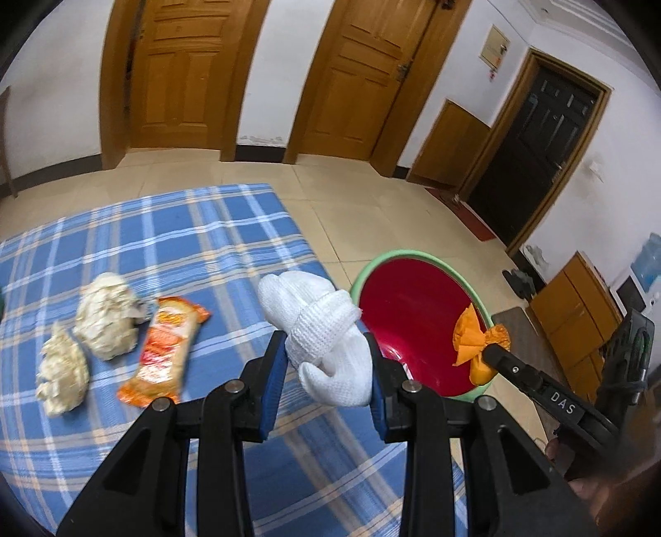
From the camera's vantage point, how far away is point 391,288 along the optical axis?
43.2 cm

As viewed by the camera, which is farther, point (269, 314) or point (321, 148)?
point (321, 148)

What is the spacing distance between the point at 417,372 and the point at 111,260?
1.882 feet

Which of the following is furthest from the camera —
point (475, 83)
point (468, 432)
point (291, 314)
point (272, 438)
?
point (475, 83)

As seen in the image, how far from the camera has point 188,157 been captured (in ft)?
4.704

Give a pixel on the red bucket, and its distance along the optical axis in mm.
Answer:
(413, 322), 492 mm

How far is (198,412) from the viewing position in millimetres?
64

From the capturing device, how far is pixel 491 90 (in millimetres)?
1526

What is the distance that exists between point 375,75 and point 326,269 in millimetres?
1646

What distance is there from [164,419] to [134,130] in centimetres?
213.8

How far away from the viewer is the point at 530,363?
1054 millimetres

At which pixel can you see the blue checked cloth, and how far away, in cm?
(186, 231), 27.0 cm

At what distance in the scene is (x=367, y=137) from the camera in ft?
6.599

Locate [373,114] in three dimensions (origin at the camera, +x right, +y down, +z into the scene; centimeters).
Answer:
(39.4, -135.9, 183.8)

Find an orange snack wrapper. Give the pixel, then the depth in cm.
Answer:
(167, 345), 16.0 cm

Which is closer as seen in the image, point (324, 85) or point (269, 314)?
point (269, 314)

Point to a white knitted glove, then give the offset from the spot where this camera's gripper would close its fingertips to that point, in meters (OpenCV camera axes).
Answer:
[320, 331], offset (-0.002, -0.012, -0.031)

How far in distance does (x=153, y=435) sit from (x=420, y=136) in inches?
91.72

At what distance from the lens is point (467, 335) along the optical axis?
0.612 ft

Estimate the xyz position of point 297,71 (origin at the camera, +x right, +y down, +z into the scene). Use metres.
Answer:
(-0.183, -1.238, 1.188)

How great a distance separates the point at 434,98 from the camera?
155.7 centimetres
